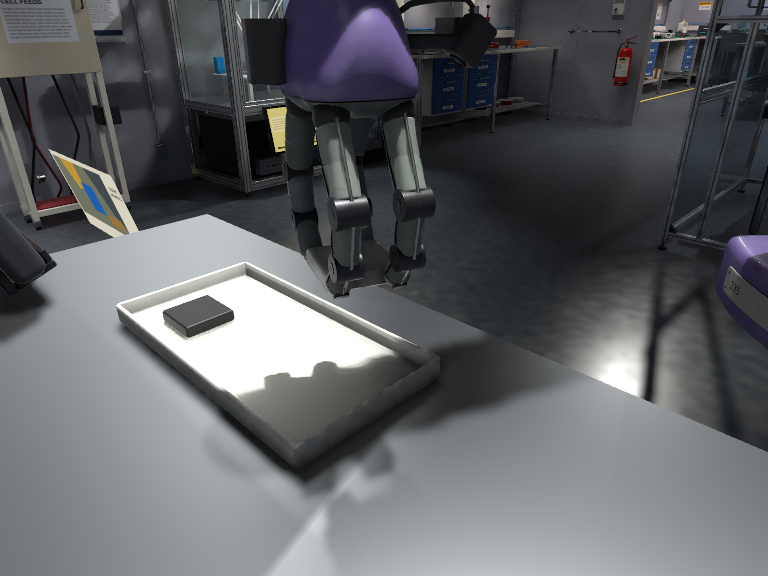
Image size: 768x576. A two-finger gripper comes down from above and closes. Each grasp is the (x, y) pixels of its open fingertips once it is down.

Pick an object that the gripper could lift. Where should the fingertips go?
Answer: [[159, 328], [238, 311]]

